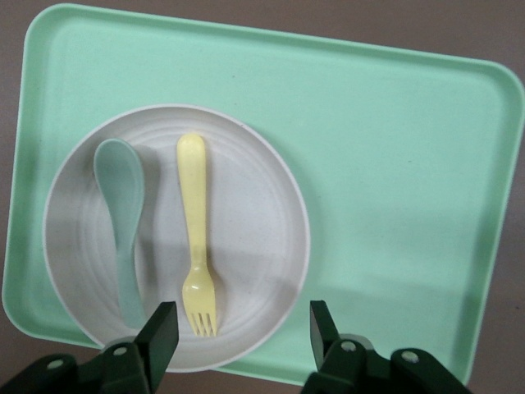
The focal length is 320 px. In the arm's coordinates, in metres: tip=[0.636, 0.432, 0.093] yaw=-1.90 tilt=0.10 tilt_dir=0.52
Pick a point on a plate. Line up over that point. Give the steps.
Plate: pixel (257, 217)
Spot straight below the gripper: (258, 268)
Offset right in the picture: about 0.000 m
Offset up in the picture: about 0.040 m
Picture right, in the arm's axes = (cos(yaw), sin(yaw)) = (cos(-1.90), sin(-1.90)) = (-0.323, -0.946)
Picture up, in the arm's axes = (-sin(yaw), cos(yaw)) = (0.946, -0.323)
Move = offset right * picture right + offset up * picture up = 0.000 * (-0.323, -0.946) + 0.040 * (0.946, -0.323) = (0.038, -0.013) m
Target = tip + move = (0.636, 0.432) + (0.038, -0.013) = (0.674, 0.419) m
Distance to move = sqrt(0.038^2 + (-0.013)^2) = 0.040 m
Lined up to begin with (within 0.02 m)? 0.040 >= 0.02, so no
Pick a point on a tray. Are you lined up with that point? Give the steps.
Tray: pixel (396, 139)
Spot straight below the gripper: (258, 268)
Offset right in the picture: about 0.108 m
Offset up in the picture: about 0.099 m
Picture right, in the arm's axes = (cos(yaw), sin(yaw)) = (cos(-1.90), sin(-1.90)) = (-0.323, -0.946)
Picture up, in the arm's axes = (-sin(yaw), cos(yaw)) = (0.946, -0.323)
Move = offset right * picture right + offset up * picture up = 0.108 * (-0.323, -0.946) + 0.099 * (0.946, -0.323) = (0.059, -0.134) m
Target = tip + move = (0.636, 0.432) + (0.059, -0.134) = (0.695, 0.298) m
Distance to move = sqrt(0.059^2 + (-0.134)^2) = 0.146 m
Lined up (within 0.02 m)? 0.146 >= 0.02, so no
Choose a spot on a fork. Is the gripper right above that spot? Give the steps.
Fork: pixel (198, 287)
Spot straight below the gripper: (258, 268)
Offset right in the picture: about -0.046 m
Offset up in the picture: about -0.013 m
Picture right, in the arm's axes = (cos(yaw), sin(yaw)) = (cos(-1.90), sin(-1.90)) = (-0.323, -0.946)
Picture up, in the arm's axes = (-sin(yaw), cos(yaw)) = (0.946, -0.323)
Move = offset right * picture right + offset up * picture up = -0.046 * (-0.323, -0.946) + (-0.013) * (0.946, -0.323) = (0.003, 0.048) m
Target = tip + move = (0.636, 0.432) + (0.003, 0.048) = (0.639, 0.480) m
Distance to move = sqrt(0.003^2 + 0.048^2) = 0.048 m
Lined up (within 0.02 m)? 0.048 >= 0.02, so no
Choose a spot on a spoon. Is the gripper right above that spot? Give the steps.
Spoon: pixel (119, 172)
Spot straight below the gripper: (258, 268)
Offset right in the picture: about -0.100 m
Offset up in the picture: about 0.076 m
Picture right, in the arm's axes = (cos(yaw), sin(yaw)) = (cos(-1.90), sin(-1.90)) = (-0.323, -0.946)
Picture up, in the arm's axes = (-sin(yaw), cos(yaw)) = (0.946, -0.323)
Move = offset right * picture right + offset up * picture up = -0.100 * (-0.323, -0.946) + 0.076 * (0.946, -0.323) = (0.104, 0.070) m
Target = tip + move = (0.636, 0.432) + (0.104, 0.070) = (0.740, 0.502) m
Distance to move = sqrt(0.104^2 + 0.070^2) = 0.125 m
Lined up (within 0.02 m)? 0.125 >= 0.02, so no
